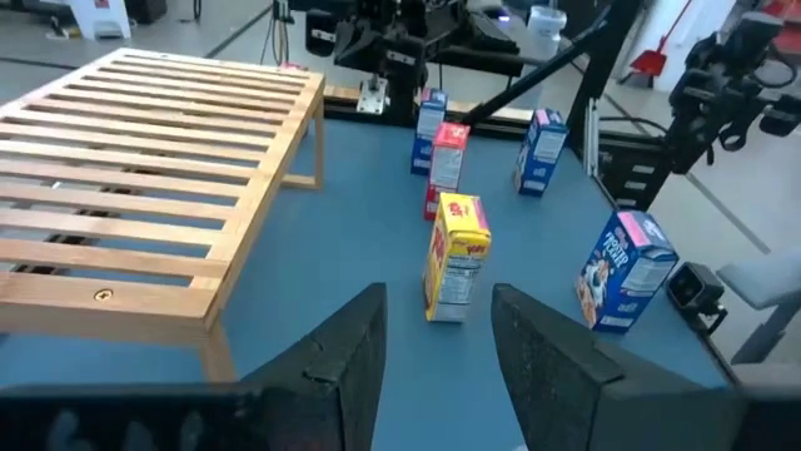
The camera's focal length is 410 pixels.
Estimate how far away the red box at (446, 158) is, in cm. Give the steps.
Actual size ≈ 12.6 cm
Edge pixels: (434, 216), (454, 124)
Size in the image = √((454 - 434)² + (216 - 124)²) = 94 px
Distance from the camera = focal length × actual size / size in the image = 410 × 12.6 / 94 = 55.0 cm
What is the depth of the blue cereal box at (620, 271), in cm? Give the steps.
Actual size ≈ 7.6 cm
Edge pixels: (593, 253), (654, 294)
Size in the image = √((654 - 593)² + (294 - 253)²) = 73 px
Distance from the camera = focal length × actual size / size in the image = 410 × 7.6 / 73 = 42.7 cm
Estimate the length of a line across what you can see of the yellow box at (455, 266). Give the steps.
Actual size ≈ 13.1 cm
Edge pixels: (444, 319), (470, 195)
Size in the image = √((470 - 444)² + (319 - 195)²) = 127 px
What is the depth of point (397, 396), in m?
0.365
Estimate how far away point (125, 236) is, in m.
0.246
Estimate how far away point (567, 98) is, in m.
2.929
